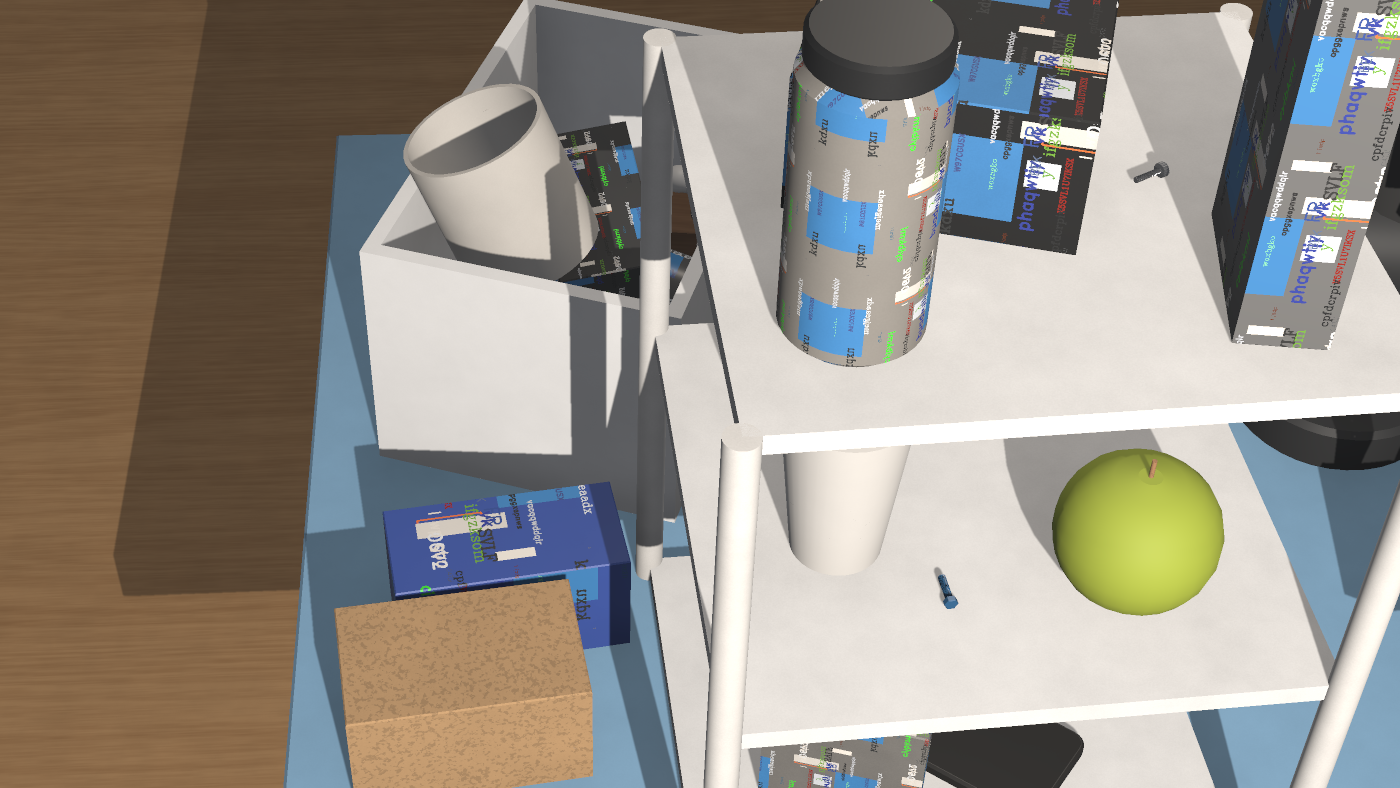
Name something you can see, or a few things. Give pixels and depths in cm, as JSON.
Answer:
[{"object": "bolt", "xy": [947, 593], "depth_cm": 102.9}, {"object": "mug", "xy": [506, 193], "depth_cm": 126.7}]

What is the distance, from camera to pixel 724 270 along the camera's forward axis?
915 mm

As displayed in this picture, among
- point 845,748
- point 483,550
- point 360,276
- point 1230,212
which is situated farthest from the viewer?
point 360,276

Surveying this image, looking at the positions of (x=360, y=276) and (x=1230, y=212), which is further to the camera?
(x=360, y=276)

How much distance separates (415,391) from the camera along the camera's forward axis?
132.8 cm

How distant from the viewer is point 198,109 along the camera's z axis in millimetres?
3033

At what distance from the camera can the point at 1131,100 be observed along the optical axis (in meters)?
1.020

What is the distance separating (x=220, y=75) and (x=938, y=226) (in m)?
2.427

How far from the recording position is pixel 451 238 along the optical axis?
51.33 inches

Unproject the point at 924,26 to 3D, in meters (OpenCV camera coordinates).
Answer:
(0.084, -0.137, 0.791)

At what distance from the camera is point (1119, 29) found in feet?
3.497

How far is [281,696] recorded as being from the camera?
2.251 m

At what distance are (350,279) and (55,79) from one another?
5.755 feet

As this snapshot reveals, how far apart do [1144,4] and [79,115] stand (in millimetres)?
1623

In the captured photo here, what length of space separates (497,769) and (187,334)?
1.621m

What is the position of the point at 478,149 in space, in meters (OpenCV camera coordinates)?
(-0.141, -0.155, 1.345)

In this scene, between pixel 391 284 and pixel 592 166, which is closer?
pixel 391 284

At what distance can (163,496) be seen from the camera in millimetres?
2464
